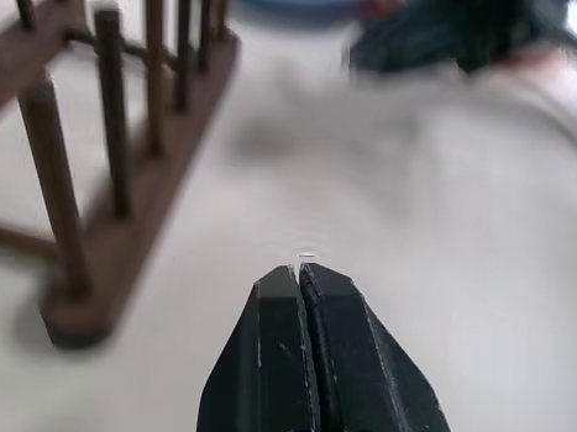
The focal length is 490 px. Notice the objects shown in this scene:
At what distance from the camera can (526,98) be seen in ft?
1.177

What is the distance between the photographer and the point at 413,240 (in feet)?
0.742

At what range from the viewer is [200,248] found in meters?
0.194

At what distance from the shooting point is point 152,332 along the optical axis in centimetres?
16.3

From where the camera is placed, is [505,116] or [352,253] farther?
[505,116]

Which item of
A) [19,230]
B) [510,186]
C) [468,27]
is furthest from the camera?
[510,186]

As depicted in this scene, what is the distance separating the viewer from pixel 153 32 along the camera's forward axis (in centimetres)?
17.1

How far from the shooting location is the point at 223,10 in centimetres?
26.7

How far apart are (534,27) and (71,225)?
203mm

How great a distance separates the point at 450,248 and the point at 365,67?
9.0cm

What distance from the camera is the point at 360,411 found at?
60mm

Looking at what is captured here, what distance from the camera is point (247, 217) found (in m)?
0.213

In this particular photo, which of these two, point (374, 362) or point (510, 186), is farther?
point (510, 186)

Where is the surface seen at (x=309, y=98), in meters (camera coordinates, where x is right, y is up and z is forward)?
(0.012, 0.070, 0.295)

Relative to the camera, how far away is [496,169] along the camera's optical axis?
0.284 m

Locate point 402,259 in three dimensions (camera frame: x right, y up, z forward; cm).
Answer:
(4.9, -1.9, 21.5)

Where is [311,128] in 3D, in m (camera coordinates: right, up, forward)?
(0.012, 0.047, 0.273)

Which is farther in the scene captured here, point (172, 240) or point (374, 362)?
point (172, 240)

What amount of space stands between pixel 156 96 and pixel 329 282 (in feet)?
0.444

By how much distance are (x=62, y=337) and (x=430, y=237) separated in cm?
16.1

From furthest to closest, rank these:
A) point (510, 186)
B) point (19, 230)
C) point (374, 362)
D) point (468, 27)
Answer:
point (510, 186) > point (468, 27) > point (19, 230) > point (374, 362)

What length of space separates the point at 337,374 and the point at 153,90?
15.4 centimetres

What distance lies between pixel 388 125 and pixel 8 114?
20.3 cm
